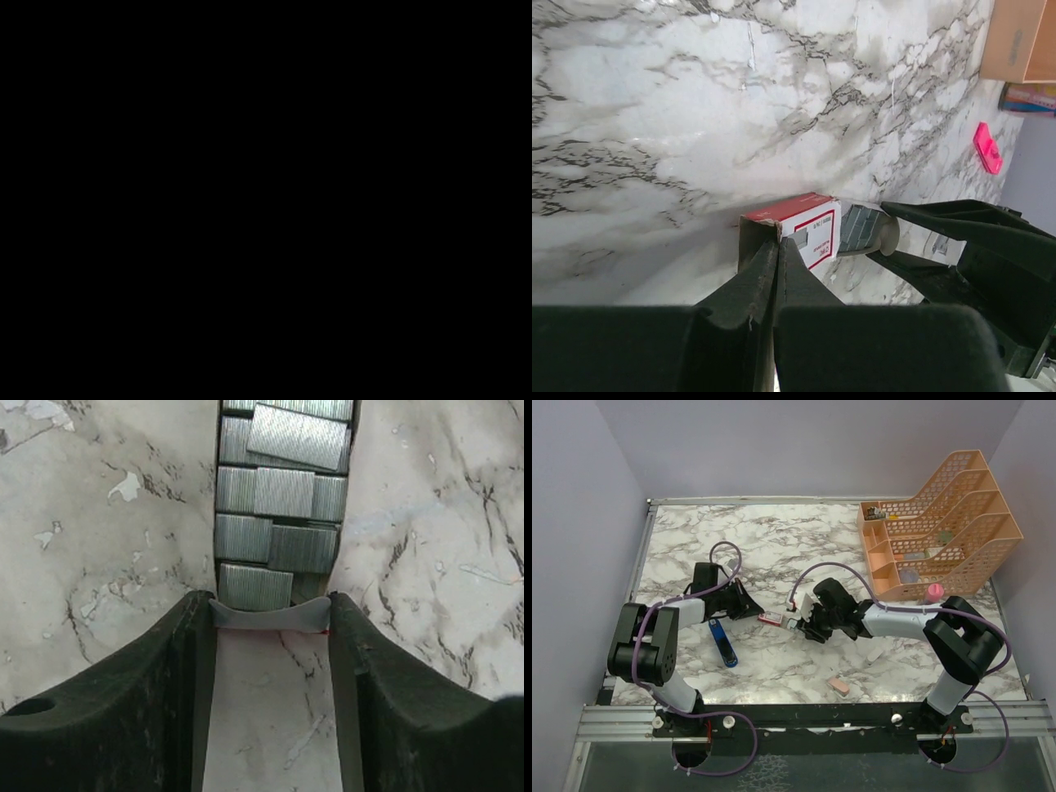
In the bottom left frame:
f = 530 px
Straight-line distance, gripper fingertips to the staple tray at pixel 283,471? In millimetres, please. 38 millimetres
